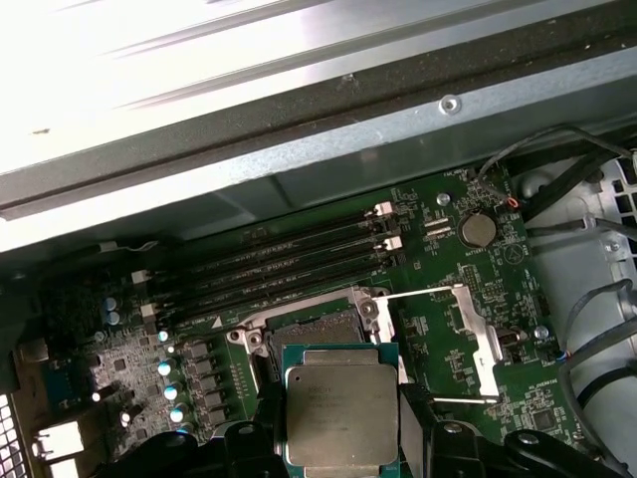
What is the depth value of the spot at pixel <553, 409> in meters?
Approximately 0.238 meters
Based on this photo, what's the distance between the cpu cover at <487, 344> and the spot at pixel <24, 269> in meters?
Approximately 0.227 meters
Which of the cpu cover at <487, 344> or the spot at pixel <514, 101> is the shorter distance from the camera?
The spot at pixel <514, 101>
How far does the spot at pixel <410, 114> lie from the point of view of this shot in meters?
Approximately 0.095 meters
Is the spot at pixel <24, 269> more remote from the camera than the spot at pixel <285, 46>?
No
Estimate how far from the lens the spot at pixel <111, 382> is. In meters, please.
Approximately 0.244 meters
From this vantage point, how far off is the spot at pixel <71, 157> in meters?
Approximately 0.095 meters
